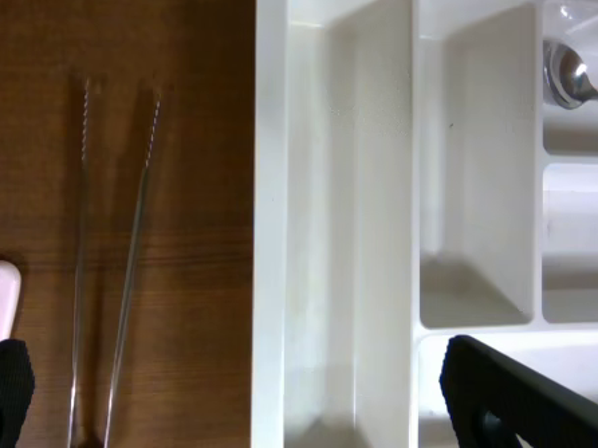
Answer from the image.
Starting at the thin metal utensil at column 145, row 173 and applying the offset to the spoon at column 570, row 91 twice, on which side of the spoon at column 570, row 91 do you land, right or left?
Answer:
right
Would the spoon at column 570, row 91 be right of centre in a horizontally flipped copy of this image?
Answer:
no
